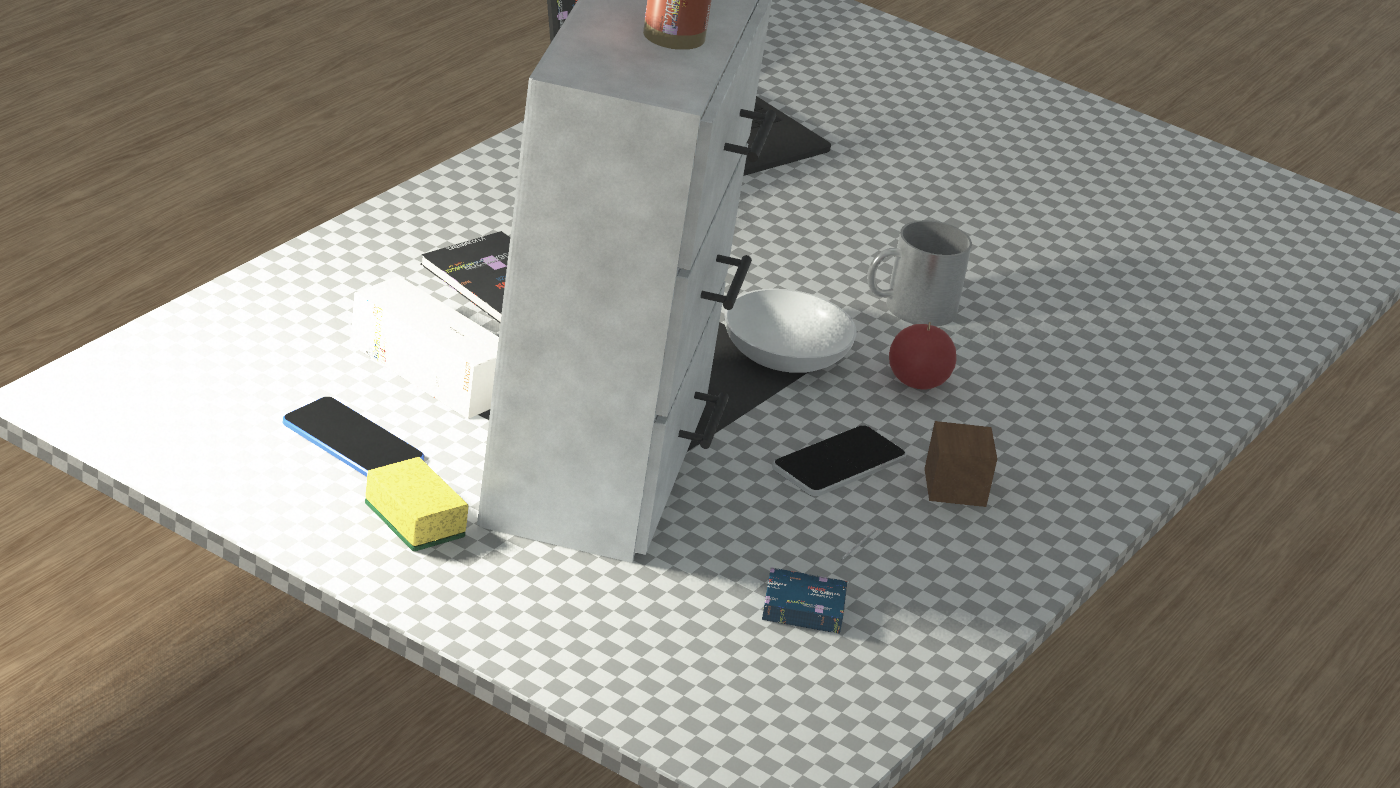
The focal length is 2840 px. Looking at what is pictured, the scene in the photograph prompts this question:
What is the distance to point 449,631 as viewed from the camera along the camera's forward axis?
2771 millimetres

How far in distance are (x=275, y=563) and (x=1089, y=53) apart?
10.731ft

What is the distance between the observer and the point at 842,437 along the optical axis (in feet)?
10.350

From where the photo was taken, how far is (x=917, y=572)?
2.967m

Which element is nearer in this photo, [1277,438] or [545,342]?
[545,342]

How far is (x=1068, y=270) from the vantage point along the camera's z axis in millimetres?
3578

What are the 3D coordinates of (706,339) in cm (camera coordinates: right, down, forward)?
(0.7, -5.8, 302.7)

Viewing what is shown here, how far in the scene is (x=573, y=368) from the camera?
110.52 inches

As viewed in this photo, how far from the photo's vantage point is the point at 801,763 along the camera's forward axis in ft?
8.770

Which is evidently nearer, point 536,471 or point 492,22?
point 536,471

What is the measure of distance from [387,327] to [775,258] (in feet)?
1.890

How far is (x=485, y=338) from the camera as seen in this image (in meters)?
3.112

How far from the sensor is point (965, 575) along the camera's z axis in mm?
2974

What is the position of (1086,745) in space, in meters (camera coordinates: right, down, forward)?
(0.518, 0.471, 3.809)

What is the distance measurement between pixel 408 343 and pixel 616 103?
1.871ft

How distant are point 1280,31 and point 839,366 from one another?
2.967 m
